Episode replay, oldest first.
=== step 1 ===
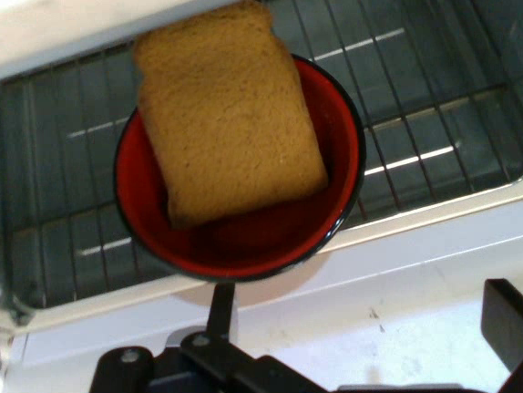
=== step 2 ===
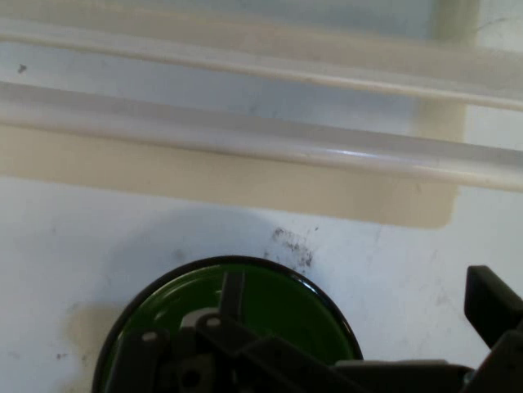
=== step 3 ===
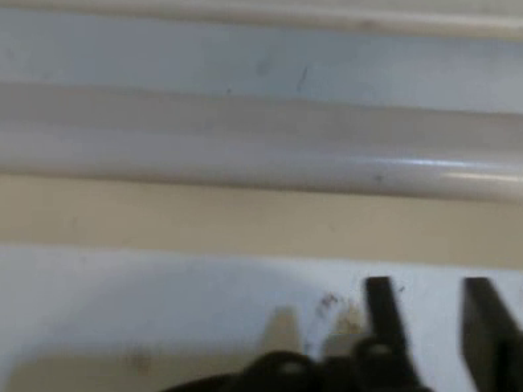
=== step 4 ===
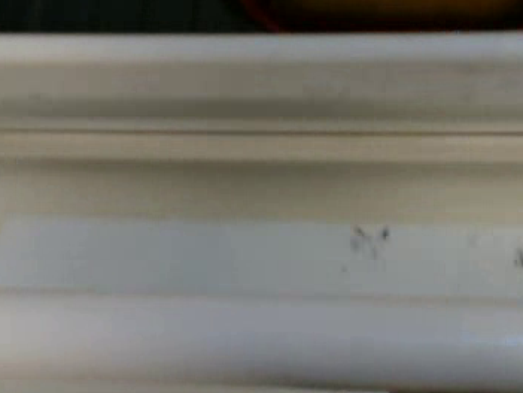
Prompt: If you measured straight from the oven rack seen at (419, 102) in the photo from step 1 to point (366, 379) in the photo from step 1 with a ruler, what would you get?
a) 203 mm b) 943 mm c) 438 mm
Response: a)

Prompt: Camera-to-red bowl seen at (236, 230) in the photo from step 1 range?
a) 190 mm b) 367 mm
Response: b)

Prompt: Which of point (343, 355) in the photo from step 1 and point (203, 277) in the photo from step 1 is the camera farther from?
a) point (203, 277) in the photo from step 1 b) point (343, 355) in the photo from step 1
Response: b)

